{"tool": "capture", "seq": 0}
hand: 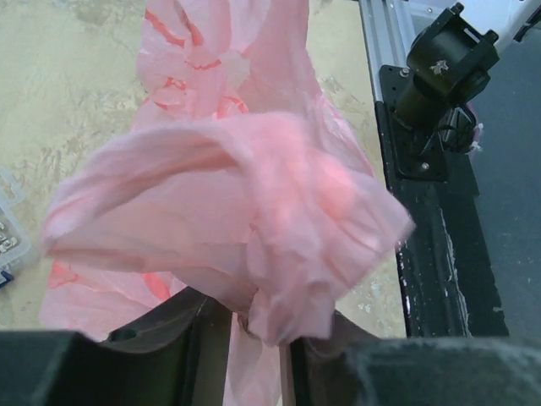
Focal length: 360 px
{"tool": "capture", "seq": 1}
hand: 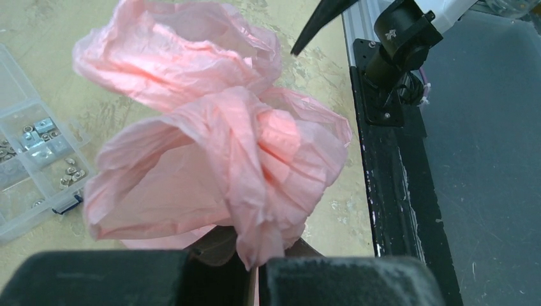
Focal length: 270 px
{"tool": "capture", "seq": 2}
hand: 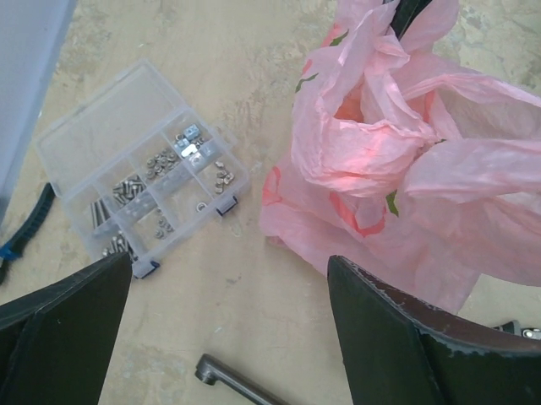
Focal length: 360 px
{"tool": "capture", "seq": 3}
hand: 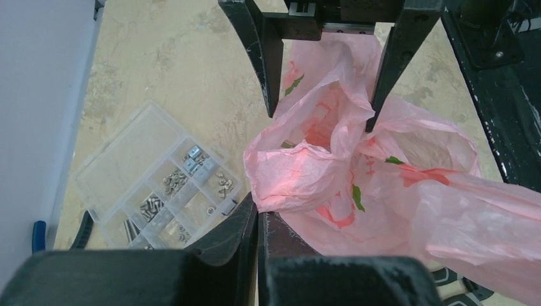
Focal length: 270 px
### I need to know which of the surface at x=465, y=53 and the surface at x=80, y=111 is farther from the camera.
The surface at x=80, y=111, it's more distant.

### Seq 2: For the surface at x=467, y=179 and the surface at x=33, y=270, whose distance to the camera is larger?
The surface at x=33, y=270, I'd say.

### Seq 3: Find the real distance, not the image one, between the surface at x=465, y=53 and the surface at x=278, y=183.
18.5 in or so.

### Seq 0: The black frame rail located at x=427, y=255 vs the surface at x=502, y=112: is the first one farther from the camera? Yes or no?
no

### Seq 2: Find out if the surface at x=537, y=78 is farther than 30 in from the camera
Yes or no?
no

